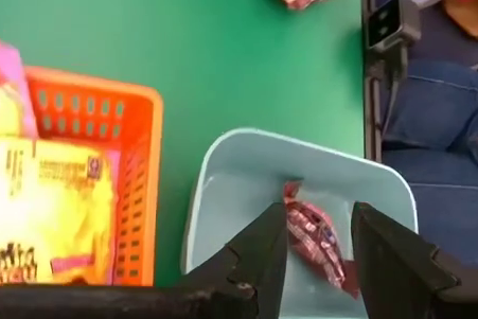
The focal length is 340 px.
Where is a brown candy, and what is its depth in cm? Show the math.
Location: (313, 238)
Edges: (302, 258), (333, 229)
Span in the image = √((333 - 302)² + (258 - 229)²) = 42 px
Physical span ≈ 3.1 cm
Depth = focal length × physical span / span in the image = 340 × 3.1 / 42 = 25.1 cm
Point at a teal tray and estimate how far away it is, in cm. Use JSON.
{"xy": [257, 159], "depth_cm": 22.8}
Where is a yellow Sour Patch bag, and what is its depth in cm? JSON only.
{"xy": [31, 209], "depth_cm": 16.6}
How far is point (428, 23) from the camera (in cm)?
92.7
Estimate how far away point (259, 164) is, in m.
0.235
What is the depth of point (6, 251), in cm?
15.5
